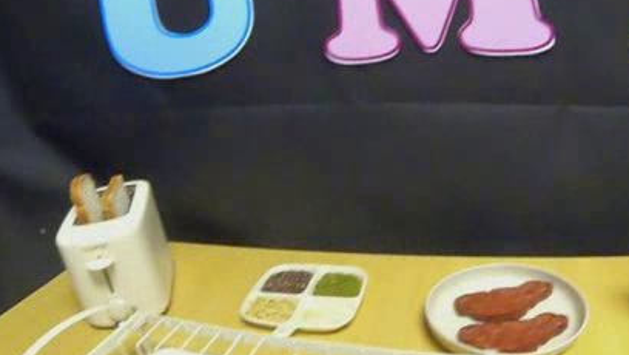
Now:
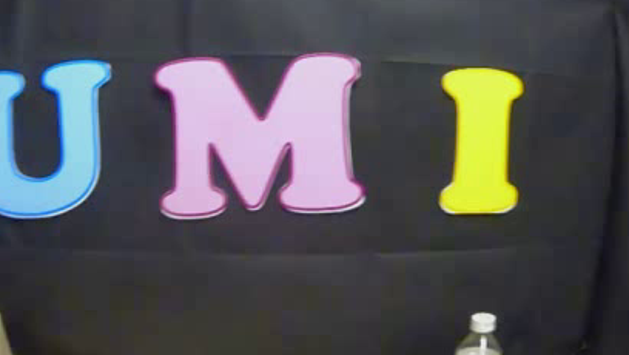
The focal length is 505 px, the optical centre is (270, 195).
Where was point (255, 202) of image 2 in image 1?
[432, 43]
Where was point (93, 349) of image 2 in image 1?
[254, 220]
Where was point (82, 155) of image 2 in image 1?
[233, 3]
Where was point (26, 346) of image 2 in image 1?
[180, 222]
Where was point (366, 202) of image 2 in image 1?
[556, 46]
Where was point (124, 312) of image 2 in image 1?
[291, 178]
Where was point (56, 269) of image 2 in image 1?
[211, 132]
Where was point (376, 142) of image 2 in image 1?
out of view
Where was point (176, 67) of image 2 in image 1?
out of view
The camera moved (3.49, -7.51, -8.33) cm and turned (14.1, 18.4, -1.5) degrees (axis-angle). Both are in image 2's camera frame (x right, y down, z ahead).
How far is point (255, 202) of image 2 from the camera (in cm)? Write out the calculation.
Match in image 1: (432, 43)
Lens distortion: too large to triangulate
Depth ≈ 84.0 cm
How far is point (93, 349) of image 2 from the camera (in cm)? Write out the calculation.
Match in image 1: (254, 220)
Lens distortion: too large to triangulate
Depth ≈ 85.8 cm
